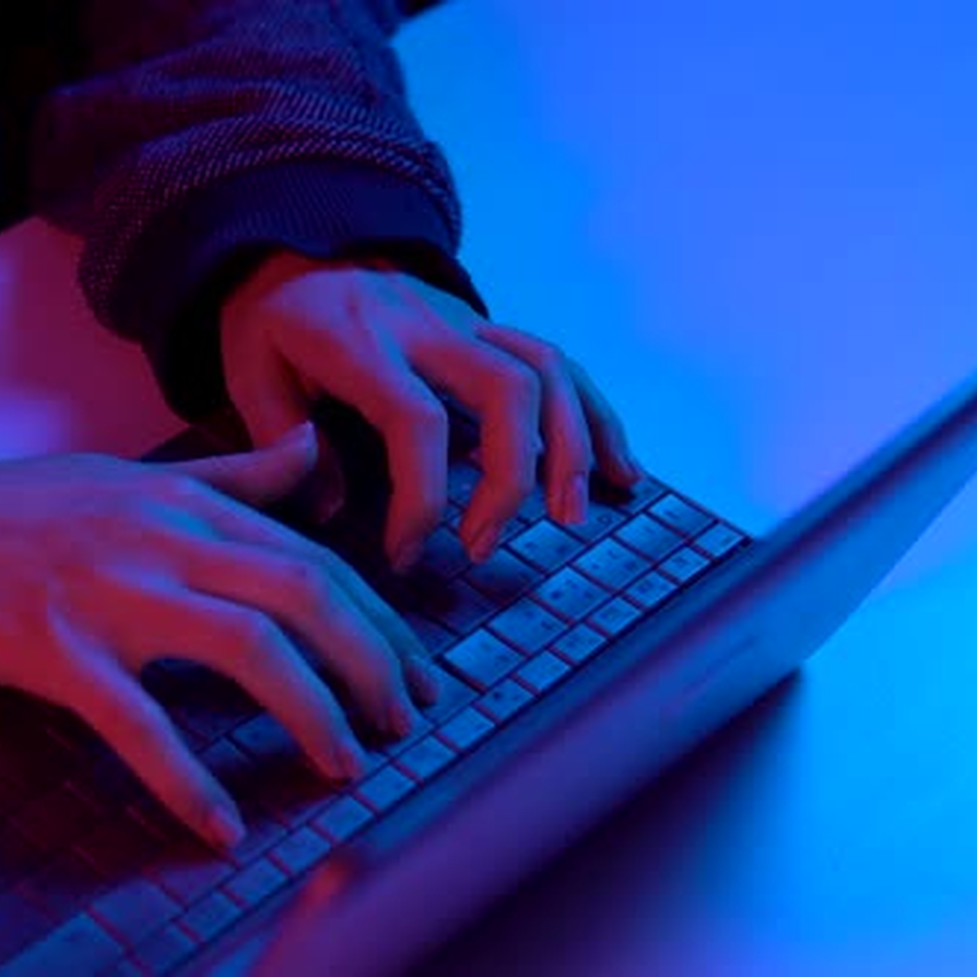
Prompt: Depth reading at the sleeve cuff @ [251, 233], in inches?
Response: 29.6

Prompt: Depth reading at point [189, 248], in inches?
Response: 29.9

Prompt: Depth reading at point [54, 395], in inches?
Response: 30.1

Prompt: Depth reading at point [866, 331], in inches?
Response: 31.0

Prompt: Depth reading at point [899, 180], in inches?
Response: 33.3

